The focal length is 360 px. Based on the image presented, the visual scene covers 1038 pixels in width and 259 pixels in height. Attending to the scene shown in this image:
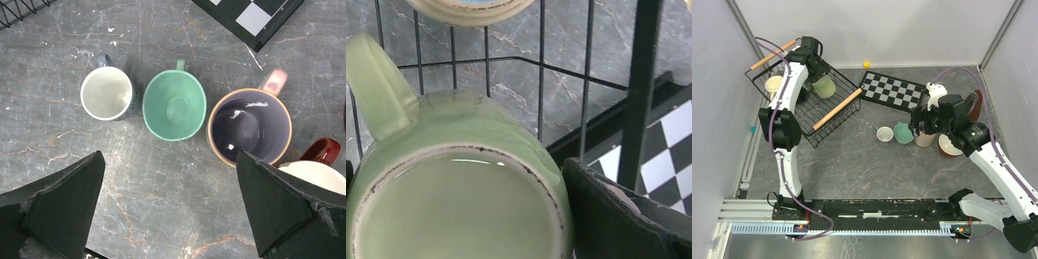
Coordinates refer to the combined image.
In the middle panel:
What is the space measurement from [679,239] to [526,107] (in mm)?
266

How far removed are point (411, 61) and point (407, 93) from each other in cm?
16.7

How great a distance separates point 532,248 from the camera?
116mm

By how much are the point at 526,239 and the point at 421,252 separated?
0.033 metres

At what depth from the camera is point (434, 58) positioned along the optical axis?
285 mm

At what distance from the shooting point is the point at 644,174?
1.234 feet

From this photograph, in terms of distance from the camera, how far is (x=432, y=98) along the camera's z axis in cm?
13.9

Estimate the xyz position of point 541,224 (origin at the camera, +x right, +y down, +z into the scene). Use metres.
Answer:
(0.007, 0.030, 0.115)

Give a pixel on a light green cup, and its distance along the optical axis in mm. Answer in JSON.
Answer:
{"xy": [458, 230], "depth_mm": 110}

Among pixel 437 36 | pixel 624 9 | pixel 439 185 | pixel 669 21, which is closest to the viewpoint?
pixel 439 185

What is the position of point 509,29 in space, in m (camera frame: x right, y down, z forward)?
(-0.009, -0.085, 0.306)

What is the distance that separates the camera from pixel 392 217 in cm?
10.4

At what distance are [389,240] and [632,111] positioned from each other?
0.447 feet

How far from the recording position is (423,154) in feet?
0.338

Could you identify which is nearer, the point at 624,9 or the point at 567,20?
the point at 567,20

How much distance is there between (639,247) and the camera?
8.9 centimetres

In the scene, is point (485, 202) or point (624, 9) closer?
point (485, 202)

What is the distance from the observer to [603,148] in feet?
1.129
